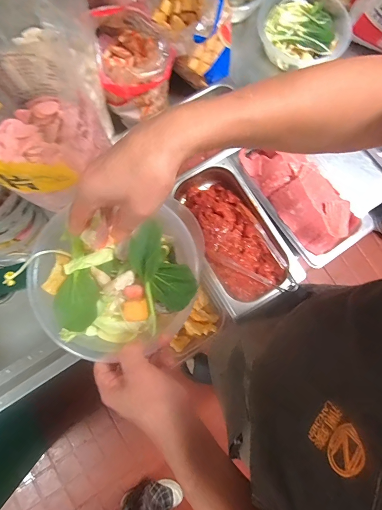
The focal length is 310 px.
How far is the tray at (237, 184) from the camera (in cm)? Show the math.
Endpoints: (195, 166), (270, 304)
Real span: about 34.6 cm
Span in the image = sqrt((270 - 195)^2 + (304 - 166)^2) = 157 px
Distance from the camera = focal length * real span / span in the image = 310 * 34.6 / 157 = 68.3 cm
